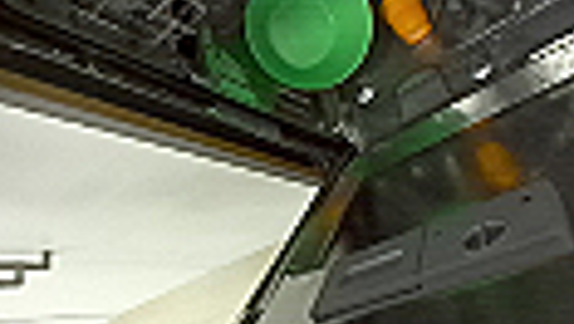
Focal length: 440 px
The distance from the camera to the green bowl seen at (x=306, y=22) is 75 cm.
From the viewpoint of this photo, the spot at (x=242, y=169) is 76 cm away.
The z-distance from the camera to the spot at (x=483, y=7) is 66 cm.
